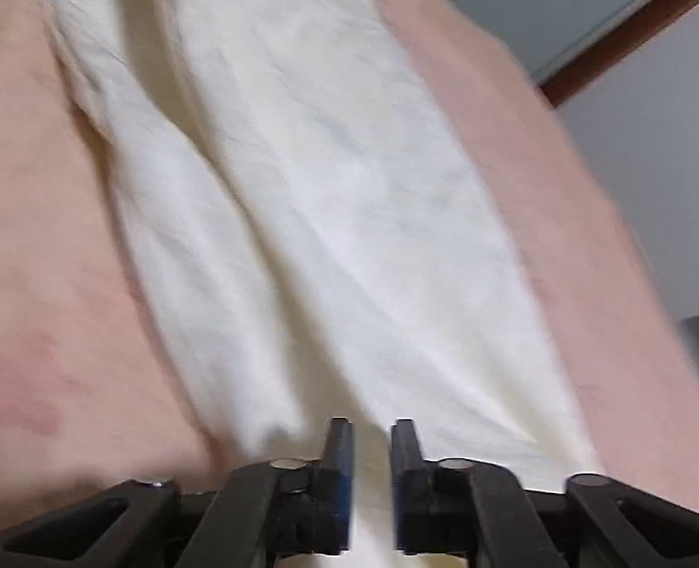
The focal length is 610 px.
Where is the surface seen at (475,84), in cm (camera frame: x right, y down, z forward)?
(12.9, -20.8, 60.8)

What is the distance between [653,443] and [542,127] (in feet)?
1.405

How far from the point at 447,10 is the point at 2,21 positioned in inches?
24.56

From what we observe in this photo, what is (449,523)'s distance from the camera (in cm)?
9.0

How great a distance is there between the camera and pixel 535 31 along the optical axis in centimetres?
148.9

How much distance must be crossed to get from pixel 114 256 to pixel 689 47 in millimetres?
1806

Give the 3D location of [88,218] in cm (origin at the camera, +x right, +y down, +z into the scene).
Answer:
(-8.0, -2.0, 17.6)

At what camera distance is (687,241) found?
1.470m

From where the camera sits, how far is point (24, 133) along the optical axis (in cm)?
17.3

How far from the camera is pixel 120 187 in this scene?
181 mm

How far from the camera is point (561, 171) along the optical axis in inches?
27.10

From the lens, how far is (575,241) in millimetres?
594

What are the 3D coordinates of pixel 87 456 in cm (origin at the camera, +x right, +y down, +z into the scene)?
(-6.5, 4.2, 13.9)

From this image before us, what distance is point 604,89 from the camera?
5.434 feet

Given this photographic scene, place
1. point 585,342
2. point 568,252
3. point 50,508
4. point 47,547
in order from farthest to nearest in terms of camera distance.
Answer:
point 568,252, point 585,342, point 50,508, point 47,547

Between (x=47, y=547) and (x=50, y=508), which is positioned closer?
(x=47, y=547)

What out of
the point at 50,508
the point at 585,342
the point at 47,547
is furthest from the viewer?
the point at 585,342

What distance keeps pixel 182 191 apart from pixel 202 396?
6.1 cm

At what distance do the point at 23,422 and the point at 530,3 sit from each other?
1542mm

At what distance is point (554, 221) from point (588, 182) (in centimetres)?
22.2

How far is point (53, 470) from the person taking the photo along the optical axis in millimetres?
131

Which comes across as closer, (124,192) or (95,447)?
(95,447)
